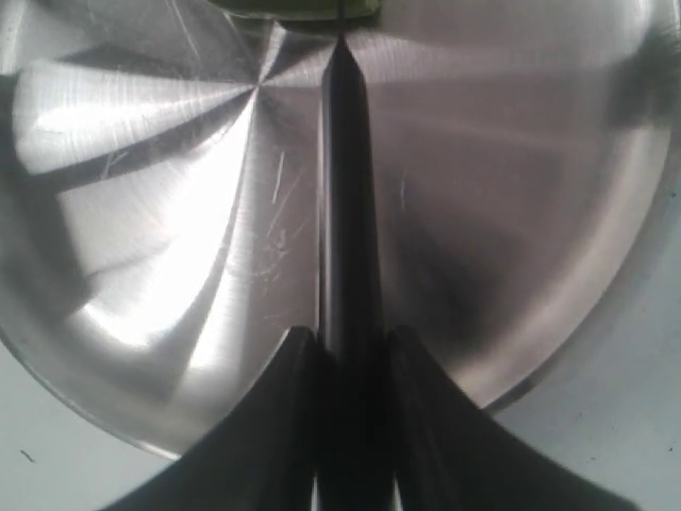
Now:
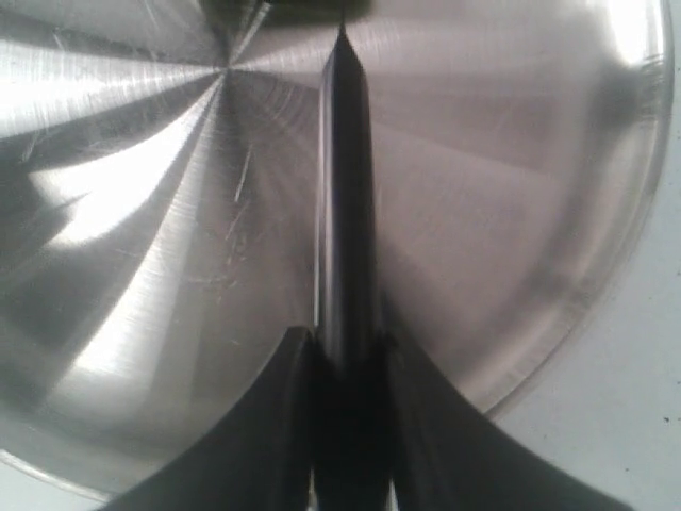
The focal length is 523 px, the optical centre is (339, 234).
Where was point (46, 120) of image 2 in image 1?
[116, 144]
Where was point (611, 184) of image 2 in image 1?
[635, 158]
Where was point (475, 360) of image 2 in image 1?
[502, 335]
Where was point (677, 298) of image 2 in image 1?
out of view
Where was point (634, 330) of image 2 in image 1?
[667, 303]
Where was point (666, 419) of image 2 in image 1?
out of view
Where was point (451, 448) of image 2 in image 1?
on the gripper
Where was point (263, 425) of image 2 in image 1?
on the gripper
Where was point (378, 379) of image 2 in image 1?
on the gripper
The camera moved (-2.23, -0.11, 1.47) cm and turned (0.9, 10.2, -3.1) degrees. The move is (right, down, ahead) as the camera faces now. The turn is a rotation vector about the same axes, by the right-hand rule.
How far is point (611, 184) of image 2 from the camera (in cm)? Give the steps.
Match in image 1: (635, 158)
Lens distortion: small
Without the rotation = (635, 158) rotated by (-0.9, -10.2, 3.1) degrees = (525, 184)
Disparity in x = 525 - 611 = -86 px
Pixels from centre = 525 - 339 = 186 px
Depth = (focal length * move right - pixels from centre * move ahead) / disparity = (523 * (-2.23) - 186 * 1.47) / (-86) = (-1166.29 - 273.42) / (-86) = -1439.71 / (-86) = 16.7 cm
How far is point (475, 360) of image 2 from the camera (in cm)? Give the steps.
Match in image 1: (502, 335)
Lens distortion: small
Without the rotation = (502, 335) rotated by (-0.9, -10.2, 3.1) degrees = (399, 346)
Disparity in x = 399 - 475 = -76 px
Pixels from centre = 399 - 339 = 60 px
Depth = (focal length * move right - pixels from centre * move ahead) / disparity = (523 * (-2.23) - 60 * 1.47) / (-76) = (-1166.29 - 88.2) / (-76) = -1254.49 / (-76) = 16.5 cm
